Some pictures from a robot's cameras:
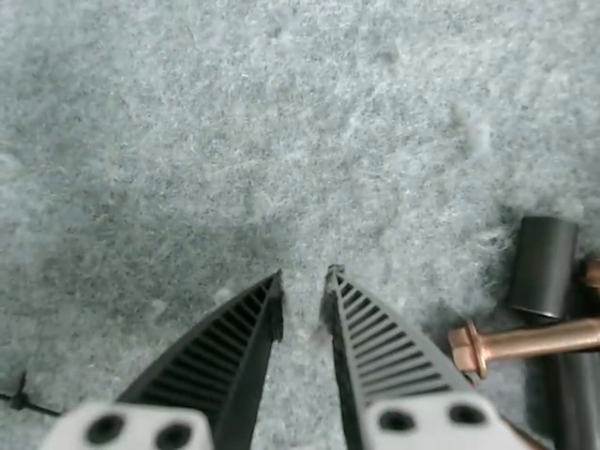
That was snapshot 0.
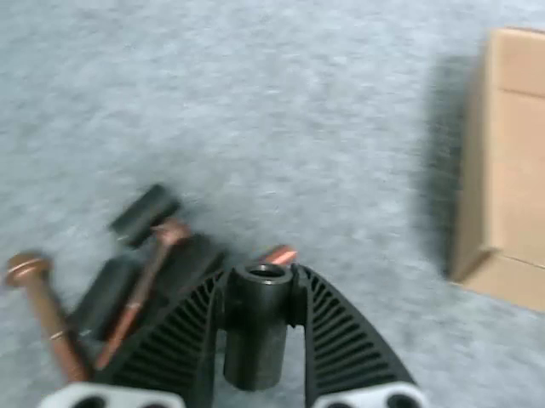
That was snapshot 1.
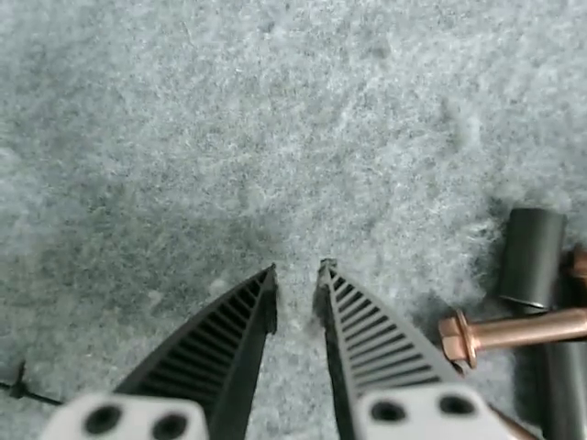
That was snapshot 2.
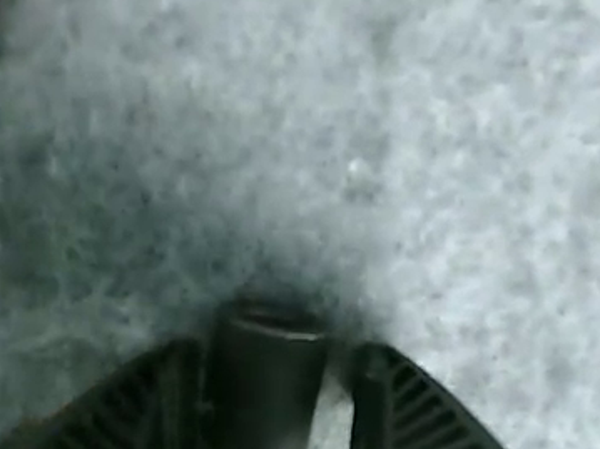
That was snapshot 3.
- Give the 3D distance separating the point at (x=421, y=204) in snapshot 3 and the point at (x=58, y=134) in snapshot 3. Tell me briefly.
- Around 58 mm, point to point.
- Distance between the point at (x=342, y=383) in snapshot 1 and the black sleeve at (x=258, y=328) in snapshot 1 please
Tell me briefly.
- My estimate is 38 mm.
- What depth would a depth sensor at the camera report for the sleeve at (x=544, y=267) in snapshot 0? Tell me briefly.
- About 139 mm from the camera.
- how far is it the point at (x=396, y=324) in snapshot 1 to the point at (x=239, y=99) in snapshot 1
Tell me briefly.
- Approximately 164 mm.
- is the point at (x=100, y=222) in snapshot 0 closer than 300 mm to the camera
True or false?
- true
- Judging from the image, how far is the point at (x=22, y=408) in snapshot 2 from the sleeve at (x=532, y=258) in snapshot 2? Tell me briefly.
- About 192 mm, straight-line.
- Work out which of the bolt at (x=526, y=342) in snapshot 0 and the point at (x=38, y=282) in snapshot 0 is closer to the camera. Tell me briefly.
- Pretty sure it's the bolt at (x=526, y=342) in snapshot 0.
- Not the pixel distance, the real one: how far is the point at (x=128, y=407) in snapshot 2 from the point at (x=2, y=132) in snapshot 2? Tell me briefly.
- roughly 148 mm
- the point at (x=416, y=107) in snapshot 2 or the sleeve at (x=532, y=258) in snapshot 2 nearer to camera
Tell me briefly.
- The sleeve at (x=532, y=258) in snapshot 2, I think.
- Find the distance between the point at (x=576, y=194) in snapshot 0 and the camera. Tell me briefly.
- Somewhere near 155 mm.
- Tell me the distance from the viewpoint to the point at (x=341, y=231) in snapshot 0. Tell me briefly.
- About 156 mm.
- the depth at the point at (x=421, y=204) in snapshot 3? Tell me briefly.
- 116 mm.
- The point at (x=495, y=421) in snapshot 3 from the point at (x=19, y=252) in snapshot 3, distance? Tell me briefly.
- Around 80 mm, point to point.
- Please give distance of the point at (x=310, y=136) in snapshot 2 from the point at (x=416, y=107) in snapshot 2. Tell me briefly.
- Looks like 43 mm.
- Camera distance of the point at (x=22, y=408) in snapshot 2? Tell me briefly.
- Maybe 155 mm.
